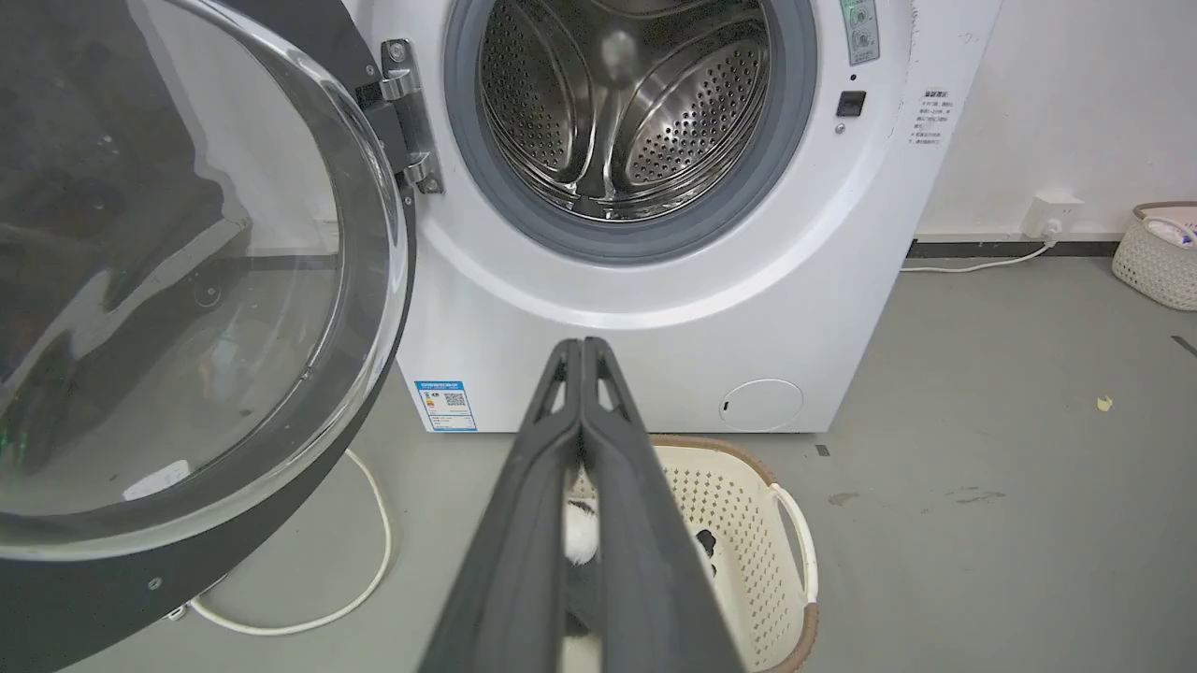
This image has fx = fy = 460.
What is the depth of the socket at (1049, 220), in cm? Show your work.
True size ≈ 10.4 cm
Edges: (1041, 238), (1062, 193)
Apparent size = √((1062 − 1041)² + (238 − 193)²) = 50 px
Distance from the camera = focal length × true size ÷ apparent size = 460 × 10.4 ÷ 50 = 95.7 cm
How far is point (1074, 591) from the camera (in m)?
0.503
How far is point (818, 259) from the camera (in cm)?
48.6
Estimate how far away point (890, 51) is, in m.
0.376
